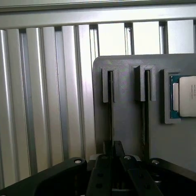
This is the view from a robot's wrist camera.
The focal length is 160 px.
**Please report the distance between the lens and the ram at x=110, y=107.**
16.7 cm

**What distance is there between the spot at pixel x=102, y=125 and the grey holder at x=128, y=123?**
2.9 cm

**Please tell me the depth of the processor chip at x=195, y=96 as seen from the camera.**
16.1 cm

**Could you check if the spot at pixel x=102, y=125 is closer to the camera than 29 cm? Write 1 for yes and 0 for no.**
1

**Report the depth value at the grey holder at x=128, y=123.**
17.6 cm

